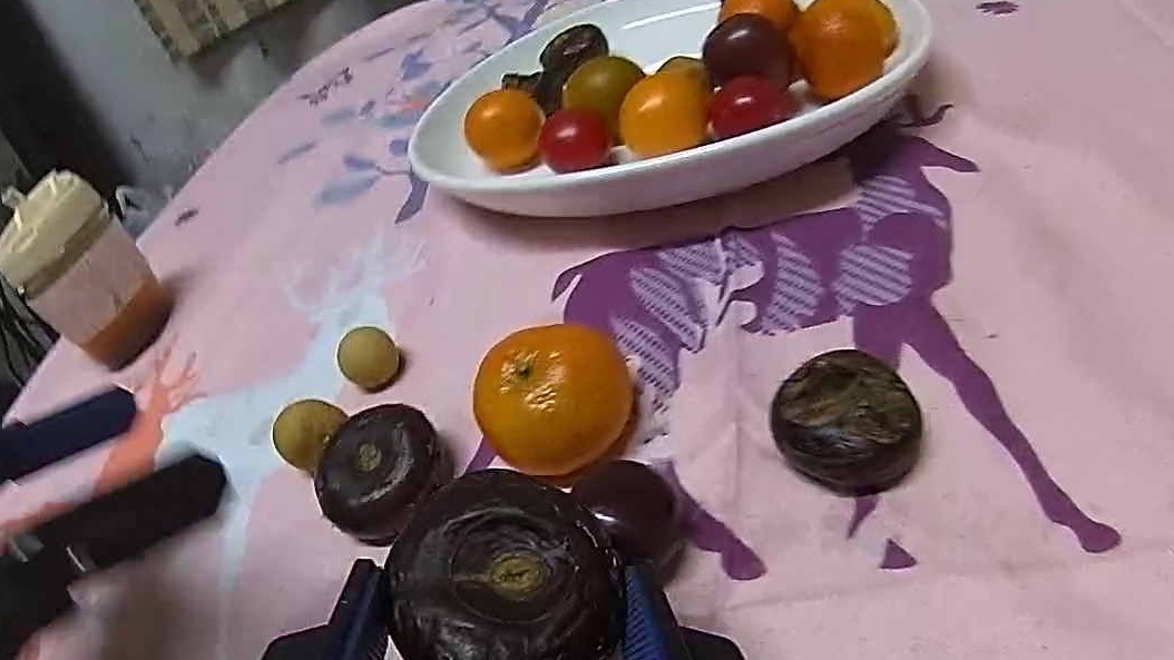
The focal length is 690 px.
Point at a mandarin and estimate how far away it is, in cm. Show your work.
Pixel: (553, 400)
Endpoints: (487, 440), (624, 356)
Span in the image = √((624 - 487)² + (440 - 356)²) = 161 px
True span ≈ 4.2 cm
Distance = focal length · true span / span in the image = 690 · 4.2 / 161 = 18.0 cm
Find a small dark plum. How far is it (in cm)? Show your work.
Pixel: (636, 505)
Endpoints: (600, 465), (673, 551)
Span in the image = √((673 - 600)² + (551 - 465)²) = 113 px
True span ≈ 2.5 cm
Distance = focal length · true span / span in the image = 690 · 2.5 / 113 = 15.3 cm
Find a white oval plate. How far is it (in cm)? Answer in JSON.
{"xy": [725, 183], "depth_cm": 21.0}
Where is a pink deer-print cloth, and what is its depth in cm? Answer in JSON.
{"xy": [1059, 316], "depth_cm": 14.1}
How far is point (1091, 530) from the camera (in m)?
0.105
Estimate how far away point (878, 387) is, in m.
0.140
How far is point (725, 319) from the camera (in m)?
0.194
